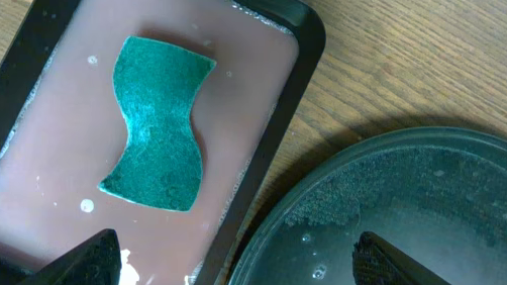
### For alignment with the green sponge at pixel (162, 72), what lateral step should the arm take (inches)?
left: 2.0

### The green sponge — how far ahead of the fingertips along the approach axis (inches)?
5.9

